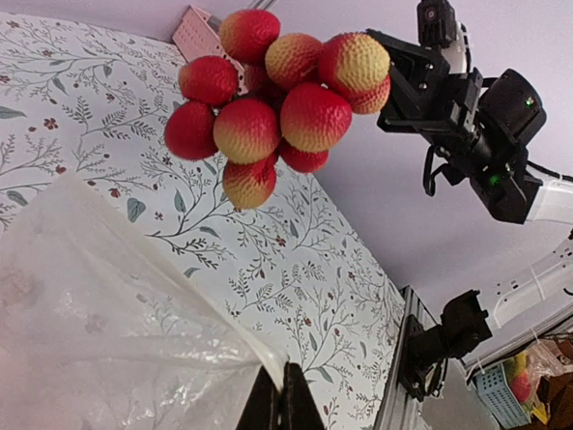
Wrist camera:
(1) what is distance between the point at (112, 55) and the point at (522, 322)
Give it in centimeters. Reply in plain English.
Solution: Measured in 3D, the distance from the point at (112, 55) to the point at (522, 322) is 98.4 cm.
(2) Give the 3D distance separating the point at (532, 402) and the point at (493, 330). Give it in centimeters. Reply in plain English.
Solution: The straight-line distance between the point at (532, 402) and the point at (493, 330) is 55.4 cm.
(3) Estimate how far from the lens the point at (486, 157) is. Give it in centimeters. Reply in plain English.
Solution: The distance between the lens and the point at (486, 157) is 30.0 cm.
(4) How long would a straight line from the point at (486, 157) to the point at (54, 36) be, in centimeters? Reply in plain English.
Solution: From the point at (486, 157) to the point at (54, 36) it is 55.2 cm.
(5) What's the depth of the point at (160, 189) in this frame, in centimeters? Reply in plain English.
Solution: The camera sees the point at (160, 189) at a depth of 32.8 cm.
